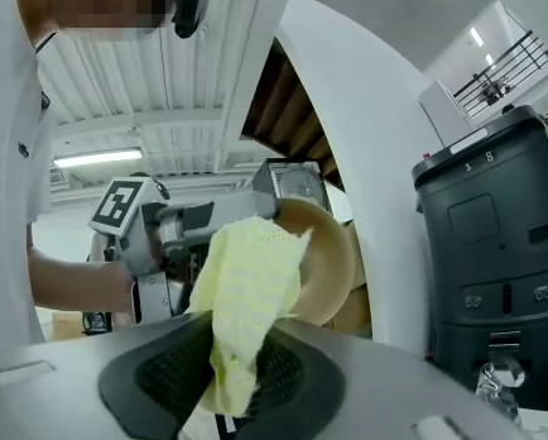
Q1. distance camera the bowl at (332, 266)
Answer in m. Round it.
A1. 0.2 m

Q2. Is the cloth at (244, 304) farther from the camera than point (321, 133)?
A2. No

